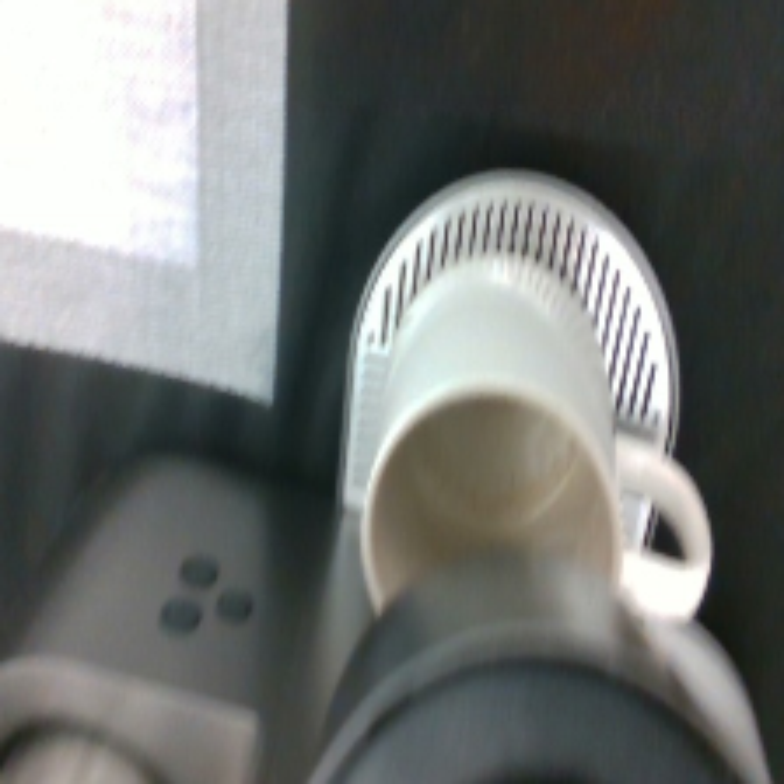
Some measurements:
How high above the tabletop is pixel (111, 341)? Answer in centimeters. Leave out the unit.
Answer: 0.0
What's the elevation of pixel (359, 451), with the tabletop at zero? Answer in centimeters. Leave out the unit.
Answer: 1.8
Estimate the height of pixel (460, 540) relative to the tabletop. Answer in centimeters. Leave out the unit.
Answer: 4.6
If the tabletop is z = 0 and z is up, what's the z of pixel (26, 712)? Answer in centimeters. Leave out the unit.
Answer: 13.2
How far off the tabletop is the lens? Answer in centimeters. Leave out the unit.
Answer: 37.9
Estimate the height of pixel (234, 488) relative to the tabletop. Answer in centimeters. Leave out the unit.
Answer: 2.4
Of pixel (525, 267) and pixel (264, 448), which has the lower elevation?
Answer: pixel (264, 448)
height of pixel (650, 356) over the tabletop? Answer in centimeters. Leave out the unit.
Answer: 2.2
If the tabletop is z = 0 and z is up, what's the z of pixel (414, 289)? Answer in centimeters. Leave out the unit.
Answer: 2.3
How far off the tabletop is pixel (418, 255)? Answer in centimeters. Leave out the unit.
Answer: 2.3
